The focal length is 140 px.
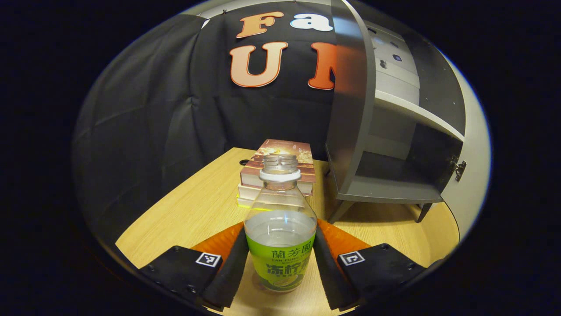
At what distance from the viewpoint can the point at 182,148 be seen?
0.671 metres

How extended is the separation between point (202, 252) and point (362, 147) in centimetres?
24.4

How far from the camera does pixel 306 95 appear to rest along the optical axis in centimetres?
56.2

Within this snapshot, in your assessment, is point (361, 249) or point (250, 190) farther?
point (250, 190)

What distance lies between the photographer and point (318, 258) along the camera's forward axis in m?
0.083

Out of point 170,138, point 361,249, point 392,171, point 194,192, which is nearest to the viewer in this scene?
point 361,249

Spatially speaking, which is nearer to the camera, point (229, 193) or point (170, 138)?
point (229, 193)

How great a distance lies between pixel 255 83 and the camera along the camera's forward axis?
1.960ft

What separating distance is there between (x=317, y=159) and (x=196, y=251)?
2.227 ft

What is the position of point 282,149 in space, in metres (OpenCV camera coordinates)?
(0.008, -0.040, 0.452)

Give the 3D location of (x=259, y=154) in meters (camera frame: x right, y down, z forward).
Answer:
(-0.061, -0.018, 0.409)

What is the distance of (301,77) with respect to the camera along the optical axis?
20.83 inches

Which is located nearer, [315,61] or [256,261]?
[256,261]

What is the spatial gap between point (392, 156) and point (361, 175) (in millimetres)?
281

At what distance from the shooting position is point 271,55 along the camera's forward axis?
1.651 ft

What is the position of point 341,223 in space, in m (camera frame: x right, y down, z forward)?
(0.164, 0.195, 0.316)

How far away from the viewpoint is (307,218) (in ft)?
0.330

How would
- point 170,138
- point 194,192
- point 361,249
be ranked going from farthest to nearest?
1. point 170,138
2. point 194,192
3. point 361,249

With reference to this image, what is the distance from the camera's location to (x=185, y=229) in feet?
0.831

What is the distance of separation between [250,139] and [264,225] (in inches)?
27.85

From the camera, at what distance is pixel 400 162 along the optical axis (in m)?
0.386

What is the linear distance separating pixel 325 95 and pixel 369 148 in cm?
31.4

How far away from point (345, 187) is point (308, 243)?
16.9 centimetres
